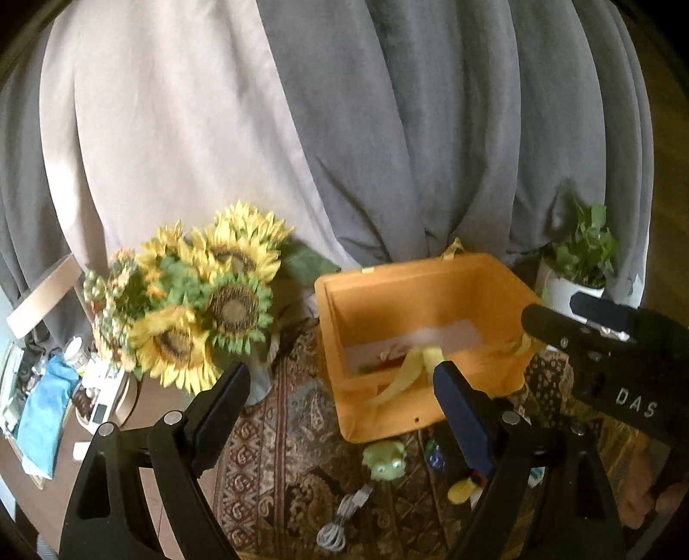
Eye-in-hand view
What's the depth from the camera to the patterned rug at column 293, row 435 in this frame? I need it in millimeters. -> 323 mm
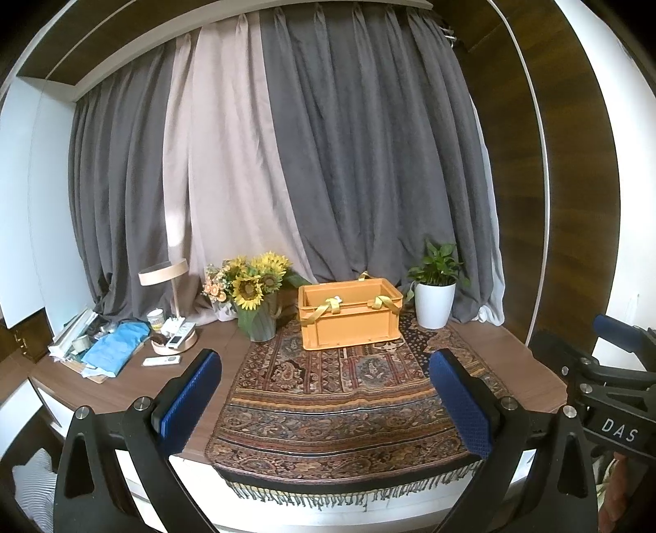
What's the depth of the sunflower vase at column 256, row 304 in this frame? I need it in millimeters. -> 649 mm
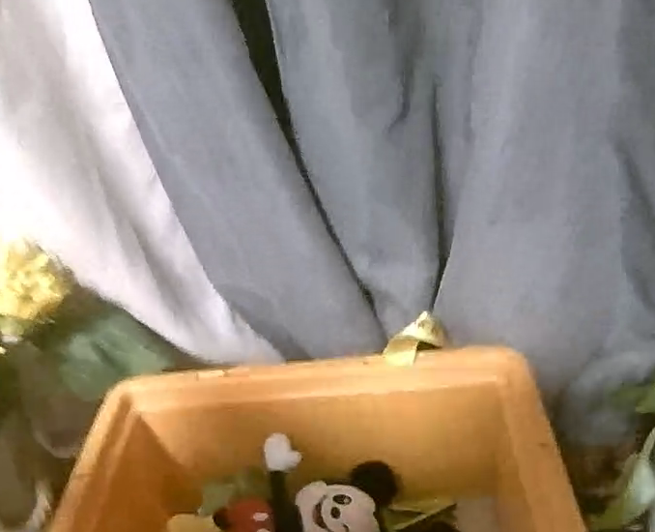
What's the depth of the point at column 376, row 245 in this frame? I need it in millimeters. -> 405 mm
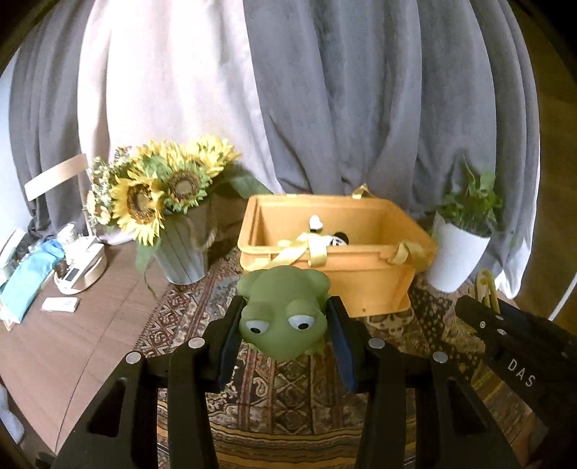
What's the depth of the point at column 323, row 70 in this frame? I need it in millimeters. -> 319 mm
